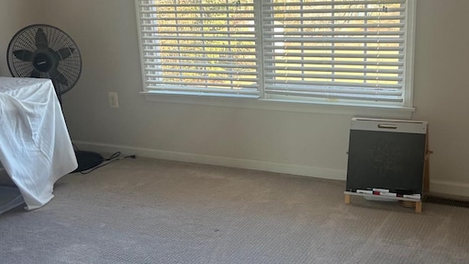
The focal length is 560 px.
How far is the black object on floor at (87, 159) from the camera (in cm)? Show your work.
Endpoints: (76, 159), (104, 159)
Actual span ≈ 20.7 cm
Span in the image = 104 - 76 = 28 px
Depth = focal length * actual span / span in the image = 560 * 20.7 / 28 = 414.0 cm
